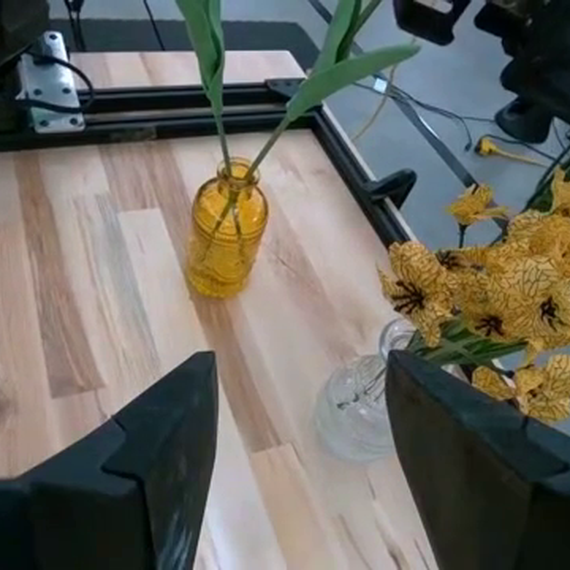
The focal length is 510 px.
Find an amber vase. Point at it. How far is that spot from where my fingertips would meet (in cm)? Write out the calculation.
Where the fingertips would meet: at (306, 374), depth: about 10.9 cm
Amber vase: at (228, 206), depth: about 42.3 cm
Forward = object depth - fingertip depth = 42.3 - 10.9 = 31.4 cm
Right of the fingertips: about -3.4 cm
Down from the fingertips: about -8.5 cm
Straight-line distance = sqrt(forward^2 + right^2 + down^2) = sqrt(31.4^2 + (-3.4)^2 + (-8.5)^2) = 32.7 cm
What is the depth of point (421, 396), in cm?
8.5
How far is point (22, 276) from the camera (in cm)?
45.8
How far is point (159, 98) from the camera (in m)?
0.624
